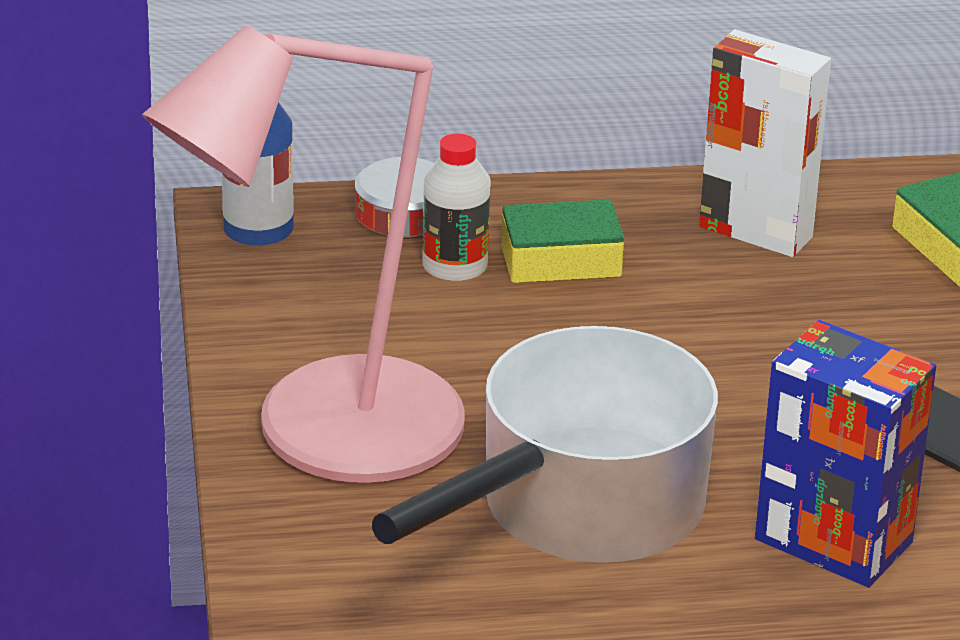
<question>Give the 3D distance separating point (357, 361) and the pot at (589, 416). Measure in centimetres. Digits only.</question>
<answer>19</answer>
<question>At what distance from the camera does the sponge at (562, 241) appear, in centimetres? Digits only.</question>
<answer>249</answer>
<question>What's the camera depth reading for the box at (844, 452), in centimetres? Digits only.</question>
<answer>214</answer>
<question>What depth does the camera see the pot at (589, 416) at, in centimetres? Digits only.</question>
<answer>233</answer>
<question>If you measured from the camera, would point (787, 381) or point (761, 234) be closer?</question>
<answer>point (787, 381)</answer>
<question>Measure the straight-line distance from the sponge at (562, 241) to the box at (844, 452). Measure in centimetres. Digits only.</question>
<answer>43</answer>
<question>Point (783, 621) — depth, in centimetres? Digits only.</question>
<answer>216</answer>
